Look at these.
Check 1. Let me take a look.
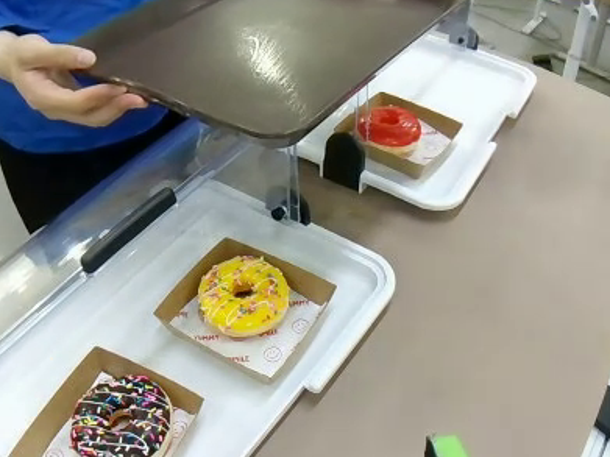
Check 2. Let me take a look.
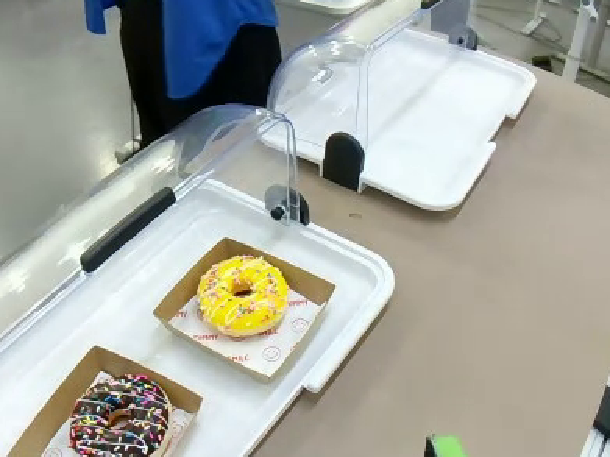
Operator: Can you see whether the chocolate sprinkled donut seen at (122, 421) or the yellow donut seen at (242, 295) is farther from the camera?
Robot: the yellow donut
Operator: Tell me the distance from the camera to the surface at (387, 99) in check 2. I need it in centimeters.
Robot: 88.9cm
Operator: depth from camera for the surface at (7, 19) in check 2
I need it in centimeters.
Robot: 326.4cm
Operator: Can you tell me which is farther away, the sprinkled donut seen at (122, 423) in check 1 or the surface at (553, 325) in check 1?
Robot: the surface at (553, 325) in check 1
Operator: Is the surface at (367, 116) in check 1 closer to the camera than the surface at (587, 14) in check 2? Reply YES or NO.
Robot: YES
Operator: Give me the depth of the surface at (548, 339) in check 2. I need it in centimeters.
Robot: 57.6cm
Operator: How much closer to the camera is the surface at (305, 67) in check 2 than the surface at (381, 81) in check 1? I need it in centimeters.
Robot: 22.9cm
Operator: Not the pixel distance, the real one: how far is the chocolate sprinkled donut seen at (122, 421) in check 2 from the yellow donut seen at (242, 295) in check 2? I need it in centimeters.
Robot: 18.3cm
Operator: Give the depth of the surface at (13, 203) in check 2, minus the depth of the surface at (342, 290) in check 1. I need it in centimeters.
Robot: 134.1cm
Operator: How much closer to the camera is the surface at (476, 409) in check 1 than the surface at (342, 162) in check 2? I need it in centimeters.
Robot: 20.1cm
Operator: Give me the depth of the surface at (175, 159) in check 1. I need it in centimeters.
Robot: 65.7cm
